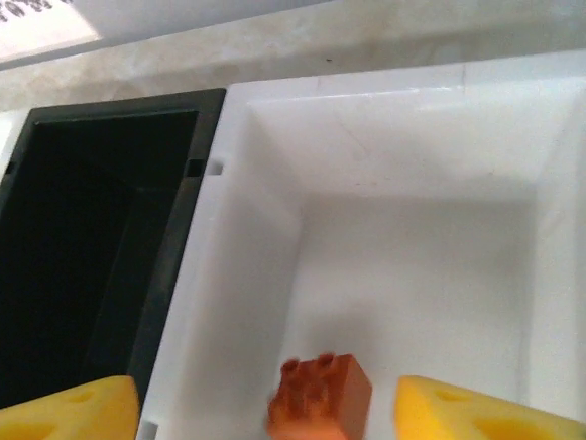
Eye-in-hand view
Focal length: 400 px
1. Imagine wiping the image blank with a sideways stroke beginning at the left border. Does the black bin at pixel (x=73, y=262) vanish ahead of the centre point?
Yes.
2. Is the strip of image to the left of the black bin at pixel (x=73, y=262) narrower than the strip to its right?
Yes.
